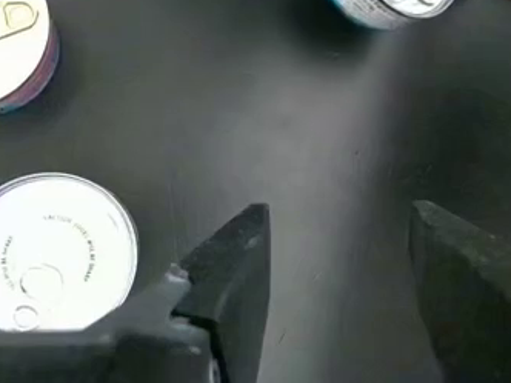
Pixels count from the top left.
**Question:** Which way should the camera pan to push the silver pull-tab lid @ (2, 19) out of the frame as quickly as possible: right or left?
(a) left (b) right
**Answer:** b

**Question:** As the camera sees it, are both 'the gripper isn't right of the silver pull-tab lid' and 'the silver pull-tab lid isn't left of the gripper' true?
(a) no (b) yes
**Answer:** a

